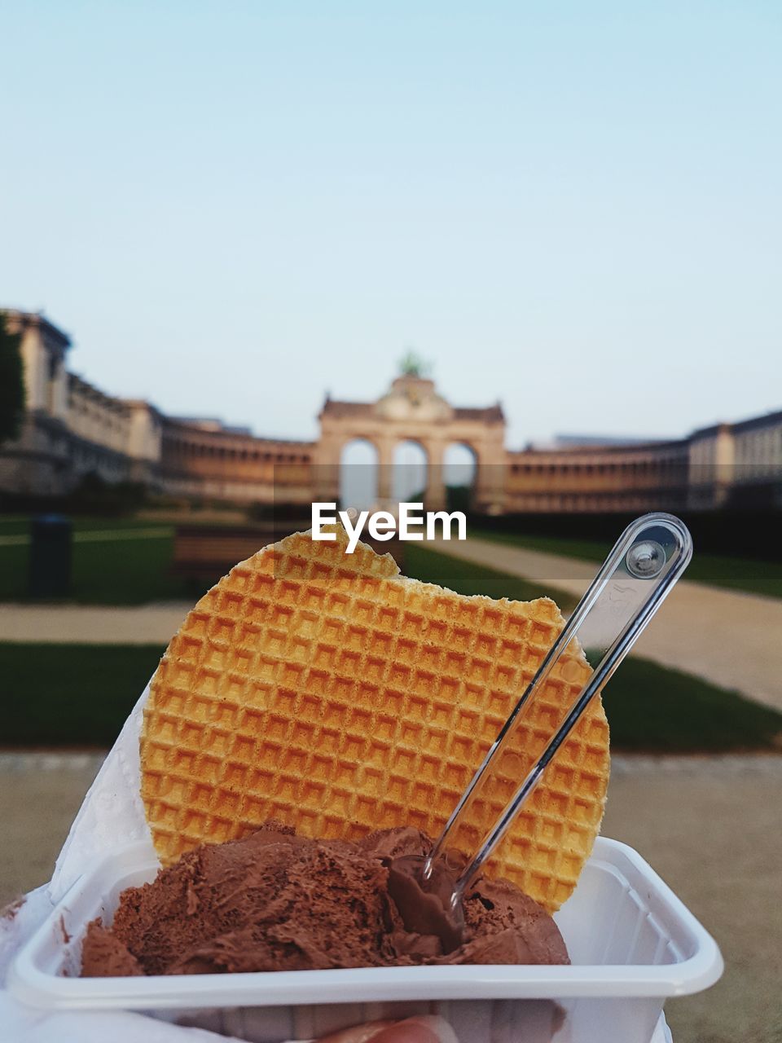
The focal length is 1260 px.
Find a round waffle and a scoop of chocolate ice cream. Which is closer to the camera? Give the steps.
Round waffle: at (366, 714), depth ≈ 28.5 cm
Scoop of chocolate ice cream: at (302, 915), depth ≈ 22.8 cm
Comparison: 22.8 < 28.5
Closer: scoop of chocolate ice cream
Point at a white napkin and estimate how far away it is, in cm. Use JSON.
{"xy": [107, 809], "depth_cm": 28.3}
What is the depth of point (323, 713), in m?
0.28
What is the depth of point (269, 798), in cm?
27.8
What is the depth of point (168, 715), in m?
0.28
